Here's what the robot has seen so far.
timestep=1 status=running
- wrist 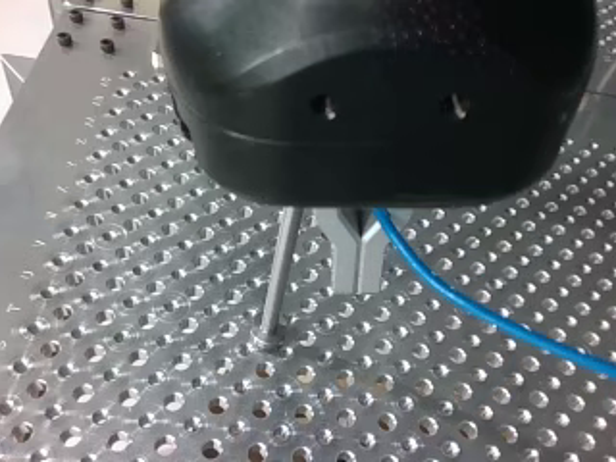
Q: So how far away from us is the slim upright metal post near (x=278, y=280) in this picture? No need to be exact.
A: Roughly 10 inches
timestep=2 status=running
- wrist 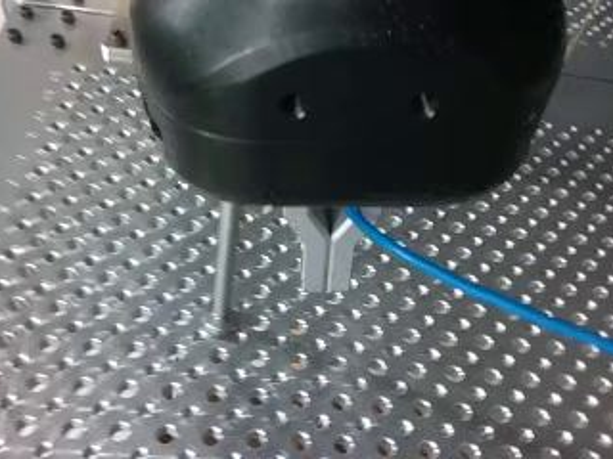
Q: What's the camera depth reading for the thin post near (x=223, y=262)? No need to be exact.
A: Roughly 10 inches
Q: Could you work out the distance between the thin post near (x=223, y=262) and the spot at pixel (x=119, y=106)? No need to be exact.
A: Roughly 7 inches
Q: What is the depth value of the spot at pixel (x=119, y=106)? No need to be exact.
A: Roughly 15 inches
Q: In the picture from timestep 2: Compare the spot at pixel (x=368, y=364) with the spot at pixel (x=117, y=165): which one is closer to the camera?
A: The spot at pixel (x=368, y=364)
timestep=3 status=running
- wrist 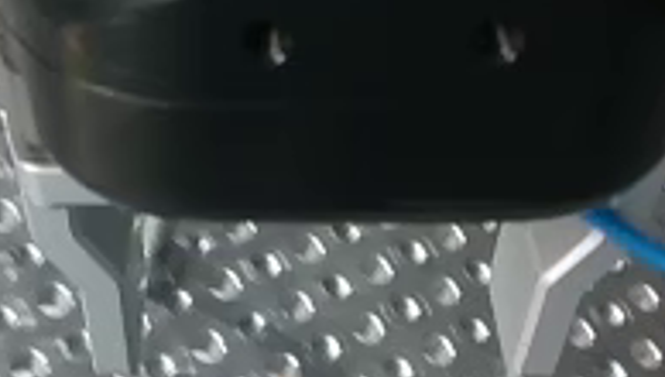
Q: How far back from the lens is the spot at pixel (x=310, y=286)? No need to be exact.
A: Roughly 11 inches
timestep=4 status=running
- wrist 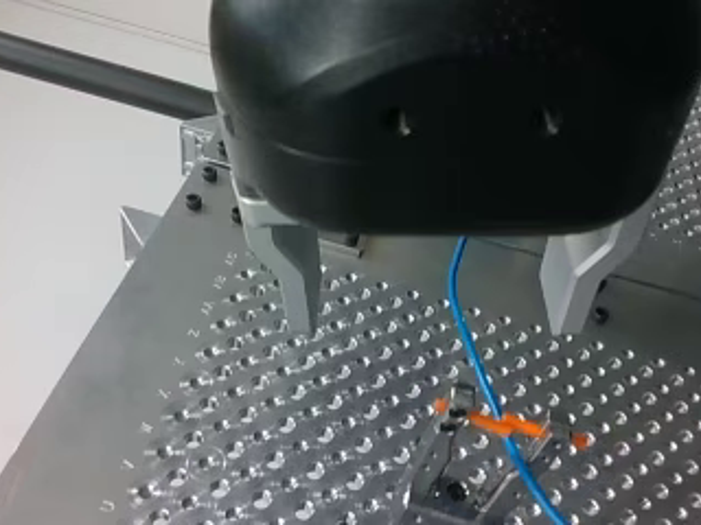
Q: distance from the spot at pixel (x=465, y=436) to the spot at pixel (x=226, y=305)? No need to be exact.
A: Roughly 6 inches
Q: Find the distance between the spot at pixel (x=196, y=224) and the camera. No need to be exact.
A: Roughly 17 inches
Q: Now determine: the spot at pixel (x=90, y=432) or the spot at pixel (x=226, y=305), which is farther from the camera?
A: The spot at pixel (x=226, y=305)
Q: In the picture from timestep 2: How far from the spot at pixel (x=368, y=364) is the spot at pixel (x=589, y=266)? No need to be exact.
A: Roughly 7 inches
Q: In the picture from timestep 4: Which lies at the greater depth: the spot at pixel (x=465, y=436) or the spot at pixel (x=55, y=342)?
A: The spot at pixel (x=55, y=342)
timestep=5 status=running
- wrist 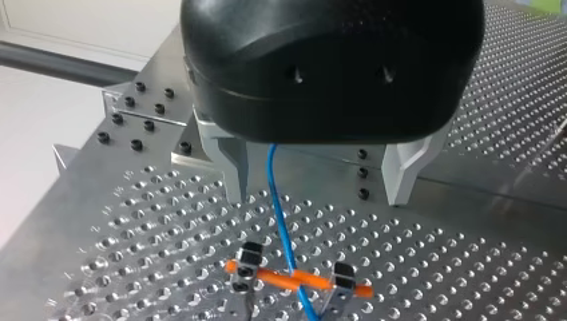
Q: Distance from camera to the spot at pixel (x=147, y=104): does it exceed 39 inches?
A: No
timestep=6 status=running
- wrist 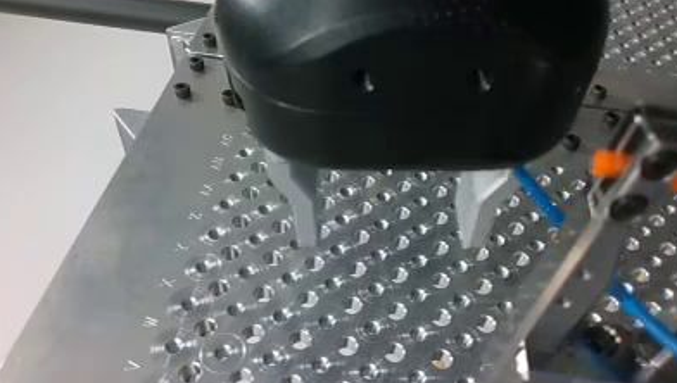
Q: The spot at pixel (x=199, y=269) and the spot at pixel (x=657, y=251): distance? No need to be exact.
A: Roughly 9 inches
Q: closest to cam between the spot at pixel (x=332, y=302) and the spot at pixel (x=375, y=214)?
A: The spot at pixel (x=332, y=302)
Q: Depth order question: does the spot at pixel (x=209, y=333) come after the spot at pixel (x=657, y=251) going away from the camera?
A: No
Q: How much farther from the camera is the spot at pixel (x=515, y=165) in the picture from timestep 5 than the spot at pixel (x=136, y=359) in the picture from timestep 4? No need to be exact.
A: 5 inches
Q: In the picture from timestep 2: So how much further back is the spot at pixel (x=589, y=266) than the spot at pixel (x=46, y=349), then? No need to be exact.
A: Roughly 4 inches
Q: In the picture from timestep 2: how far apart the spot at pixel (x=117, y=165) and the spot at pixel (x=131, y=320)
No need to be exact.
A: Roughly 4 inches
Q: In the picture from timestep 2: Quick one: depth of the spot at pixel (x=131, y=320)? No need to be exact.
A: Roughly 11 inches
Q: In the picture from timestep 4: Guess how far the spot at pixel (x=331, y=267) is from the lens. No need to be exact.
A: Roughly 16 inches
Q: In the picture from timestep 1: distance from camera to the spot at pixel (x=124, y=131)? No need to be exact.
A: Roughly 15 inches
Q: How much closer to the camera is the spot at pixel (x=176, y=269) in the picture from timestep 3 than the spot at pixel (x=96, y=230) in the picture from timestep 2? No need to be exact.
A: 2 inches
